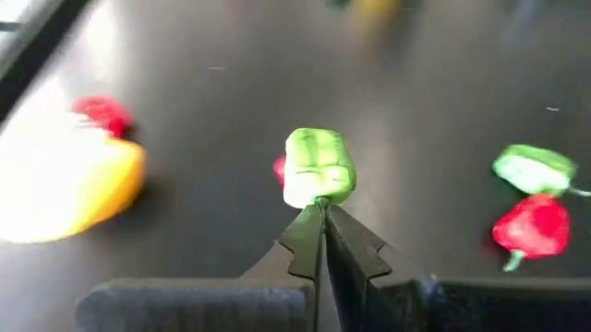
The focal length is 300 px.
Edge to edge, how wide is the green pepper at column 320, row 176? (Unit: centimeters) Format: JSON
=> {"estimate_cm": 2.7}
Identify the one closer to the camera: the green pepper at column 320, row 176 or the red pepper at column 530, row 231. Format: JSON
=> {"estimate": "green pepper"}
